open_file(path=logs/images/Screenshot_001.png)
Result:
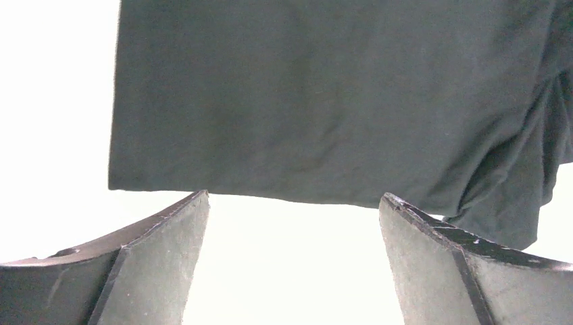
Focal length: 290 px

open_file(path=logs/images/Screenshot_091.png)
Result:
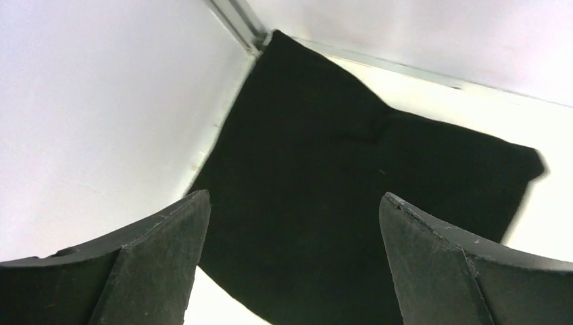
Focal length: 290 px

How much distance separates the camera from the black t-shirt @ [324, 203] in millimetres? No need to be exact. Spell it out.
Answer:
Three hundred one millimetres.
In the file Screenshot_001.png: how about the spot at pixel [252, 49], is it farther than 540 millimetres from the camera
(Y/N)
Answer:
N.
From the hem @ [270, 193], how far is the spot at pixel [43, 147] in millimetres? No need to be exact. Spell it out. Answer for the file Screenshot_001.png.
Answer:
One hundred fifty-nine millimetres.
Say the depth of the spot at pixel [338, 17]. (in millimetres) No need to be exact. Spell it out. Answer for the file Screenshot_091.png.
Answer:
Three hundred seven millimetres.
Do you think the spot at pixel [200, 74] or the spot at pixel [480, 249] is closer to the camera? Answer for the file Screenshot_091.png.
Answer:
The spot at pixel [480, 249].
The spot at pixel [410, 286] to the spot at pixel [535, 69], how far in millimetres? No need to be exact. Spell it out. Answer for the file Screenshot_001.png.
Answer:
Three hundred fifty-four millimetres.
